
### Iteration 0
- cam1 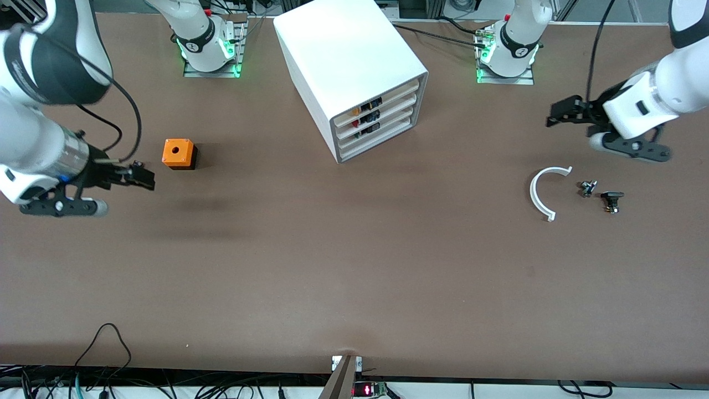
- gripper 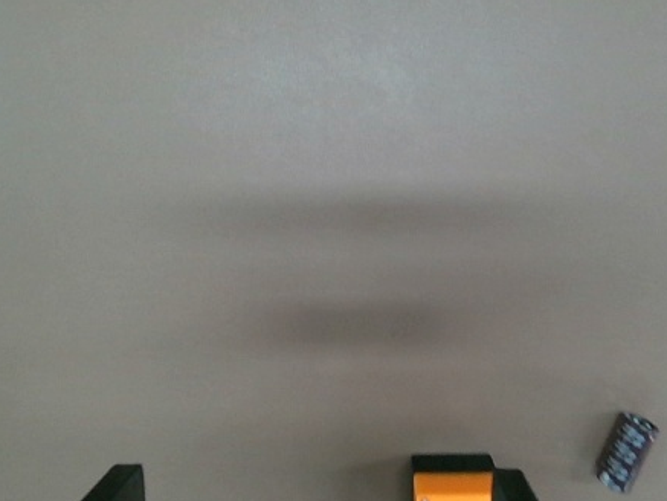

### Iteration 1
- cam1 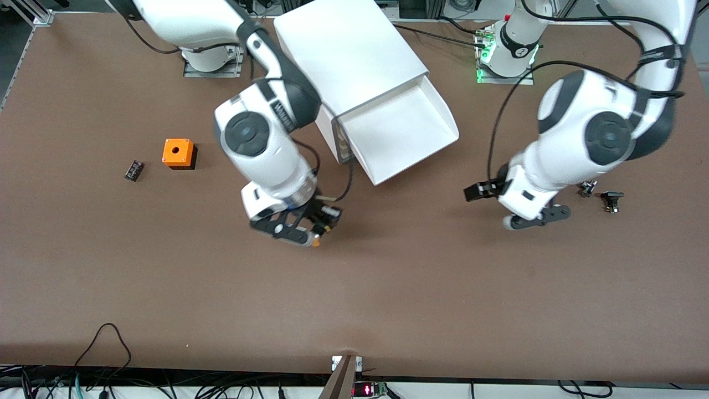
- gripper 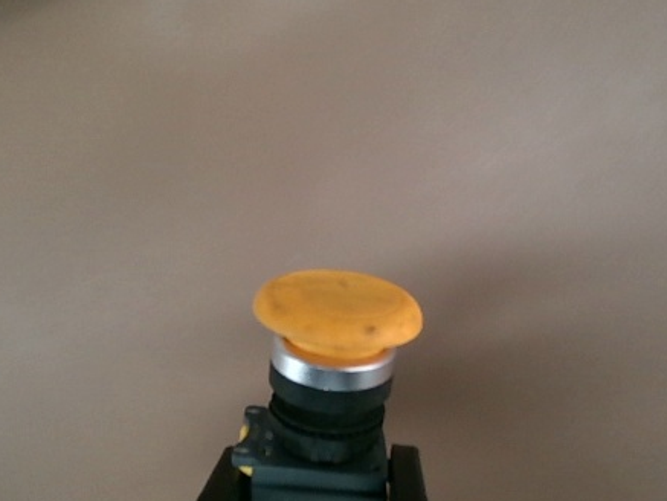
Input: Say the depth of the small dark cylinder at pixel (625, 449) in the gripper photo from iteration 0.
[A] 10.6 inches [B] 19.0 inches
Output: [B] 19.0 inches
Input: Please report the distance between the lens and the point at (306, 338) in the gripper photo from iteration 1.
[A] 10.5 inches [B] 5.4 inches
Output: [B] 5.4 inches
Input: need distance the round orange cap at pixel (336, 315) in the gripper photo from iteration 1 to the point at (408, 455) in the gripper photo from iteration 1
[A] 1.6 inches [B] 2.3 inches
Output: [A] 1.6 inches
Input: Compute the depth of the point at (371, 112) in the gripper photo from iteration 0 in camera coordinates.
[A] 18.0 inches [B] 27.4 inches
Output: [A] 18.0 inches
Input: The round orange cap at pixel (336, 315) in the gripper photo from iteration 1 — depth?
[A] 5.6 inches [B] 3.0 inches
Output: [A] 5.6 inches
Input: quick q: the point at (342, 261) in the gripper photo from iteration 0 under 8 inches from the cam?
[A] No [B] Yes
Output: [A] No
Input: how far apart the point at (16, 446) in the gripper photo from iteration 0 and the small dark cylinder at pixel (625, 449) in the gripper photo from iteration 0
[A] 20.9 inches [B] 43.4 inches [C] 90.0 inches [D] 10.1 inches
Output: [A] 20.9 inches
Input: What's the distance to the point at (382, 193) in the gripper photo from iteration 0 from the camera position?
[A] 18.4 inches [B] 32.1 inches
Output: [A] 18.4 inches
